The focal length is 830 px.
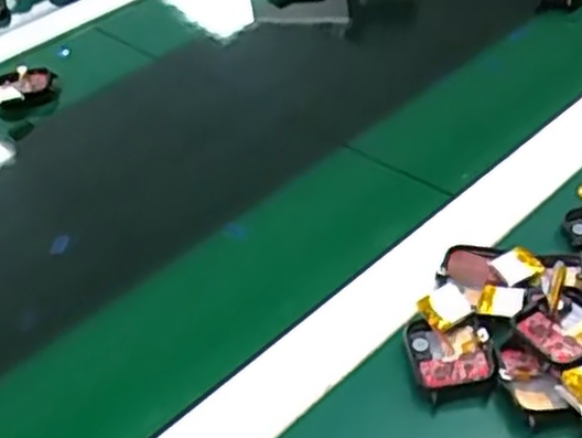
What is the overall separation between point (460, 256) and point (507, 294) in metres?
0.041

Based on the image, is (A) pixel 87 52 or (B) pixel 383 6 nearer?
(A) pixel 87 52

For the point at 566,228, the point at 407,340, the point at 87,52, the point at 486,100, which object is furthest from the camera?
the point at 87,52

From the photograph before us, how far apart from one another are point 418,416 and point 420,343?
0.115ft

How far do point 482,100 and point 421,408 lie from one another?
31.7cm

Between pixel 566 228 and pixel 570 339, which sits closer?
pixel 570 339

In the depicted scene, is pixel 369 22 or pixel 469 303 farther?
pixel 369 22

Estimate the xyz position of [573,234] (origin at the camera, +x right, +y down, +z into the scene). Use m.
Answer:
(0.152, 0.008, 0.436)

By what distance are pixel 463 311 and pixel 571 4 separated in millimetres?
368

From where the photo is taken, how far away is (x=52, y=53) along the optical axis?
693 millimetres

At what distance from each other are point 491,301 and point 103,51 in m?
0.439

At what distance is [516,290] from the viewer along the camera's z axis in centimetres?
39.8

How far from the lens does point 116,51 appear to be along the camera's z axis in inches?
27.69

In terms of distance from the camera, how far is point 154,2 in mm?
735

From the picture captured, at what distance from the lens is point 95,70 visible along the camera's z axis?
693mm

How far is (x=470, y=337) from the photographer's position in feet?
1.272

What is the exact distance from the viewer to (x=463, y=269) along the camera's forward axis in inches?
16.81

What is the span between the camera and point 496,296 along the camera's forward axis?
39.5cm

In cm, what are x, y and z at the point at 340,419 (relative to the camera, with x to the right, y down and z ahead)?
(2.2, 9.0, 37.2)

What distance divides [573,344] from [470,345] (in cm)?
4.7

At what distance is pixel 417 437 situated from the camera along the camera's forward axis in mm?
363

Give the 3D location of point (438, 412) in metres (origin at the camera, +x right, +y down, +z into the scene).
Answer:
(0.067, 0.087, 0.371)

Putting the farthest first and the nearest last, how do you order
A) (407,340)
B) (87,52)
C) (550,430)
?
(87,52) → (407,340) → (550,430)
